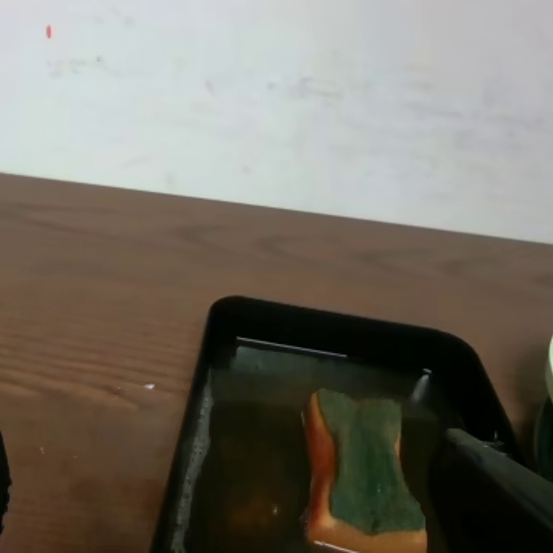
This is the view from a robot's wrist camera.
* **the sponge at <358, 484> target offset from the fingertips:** Right by 7cm, down by 13cm, forward by 11cm.
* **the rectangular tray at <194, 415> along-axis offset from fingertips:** 17cm.
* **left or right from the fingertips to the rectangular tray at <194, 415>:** Left.
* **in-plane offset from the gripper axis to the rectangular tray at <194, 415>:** Left by 2cm, down by 14cm.
